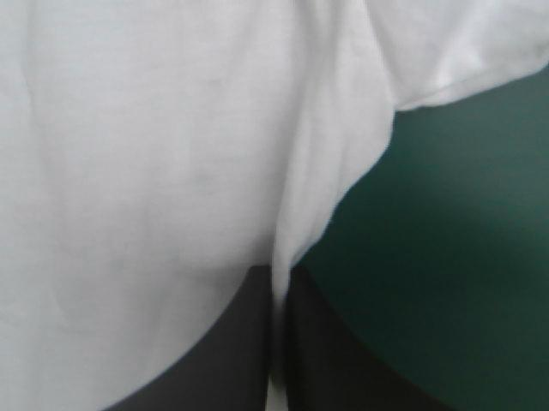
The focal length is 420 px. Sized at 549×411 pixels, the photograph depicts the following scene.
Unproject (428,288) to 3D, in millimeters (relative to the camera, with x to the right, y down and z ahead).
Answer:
(41, 28, 113)

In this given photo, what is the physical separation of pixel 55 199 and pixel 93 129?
0.03 meters

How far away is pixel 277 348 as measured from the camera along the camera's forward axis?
11.0 cm

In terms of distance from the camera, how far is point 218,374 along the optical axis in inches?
2.70

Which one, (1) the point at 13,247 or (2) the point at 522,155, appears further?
(1) the point at 13,247

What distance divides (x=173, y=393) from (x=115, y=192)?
0.07m

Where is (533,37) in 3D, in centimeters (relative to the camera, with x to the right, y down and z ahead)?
(5.6, -3.2, 9.3)

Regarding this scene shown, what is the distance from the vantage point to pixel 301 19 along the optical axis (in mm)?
102

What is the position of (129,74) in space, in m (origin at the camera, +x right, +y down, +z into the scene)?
(-0.038, -0.030, 0.114)

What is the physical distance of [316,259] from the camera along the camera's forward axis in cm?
11.8

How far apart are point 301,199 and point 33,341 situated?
10.8 cm

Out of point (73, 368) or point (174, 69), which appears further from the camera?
point (73, 368)

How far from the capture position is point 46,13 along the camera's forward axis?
0.376 ft

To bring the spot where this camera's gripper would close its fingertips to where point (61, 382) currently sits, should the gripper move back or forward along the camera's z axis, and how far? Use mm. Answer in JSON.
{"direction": "forward", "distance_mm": 25}

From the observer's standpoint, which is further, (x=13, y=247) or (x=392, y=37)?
(x=13, y=247)

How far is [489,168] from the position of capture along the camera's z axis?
3.98 inches

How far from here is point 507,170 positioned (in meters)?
0.10

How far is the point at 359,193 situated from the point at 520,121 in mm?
40

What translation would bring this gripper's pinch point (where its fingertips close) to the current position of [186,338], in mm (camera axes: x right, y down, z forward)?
(-28, 16, 10)

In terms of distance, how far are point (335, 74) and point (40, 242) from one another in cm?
10.4

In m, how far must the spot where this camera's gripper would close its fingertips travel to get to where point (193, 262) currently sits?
0.03

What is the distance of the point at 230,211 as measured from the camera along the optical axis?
0.12m

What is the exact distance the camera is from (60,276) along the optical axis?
13.6cm

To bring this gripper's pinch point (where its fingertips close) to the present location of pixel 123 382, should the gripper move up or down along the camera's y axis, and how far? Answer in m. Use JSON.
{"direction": "down", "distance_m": 0.033}

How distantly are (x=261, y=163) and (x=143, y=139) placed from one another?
34mm
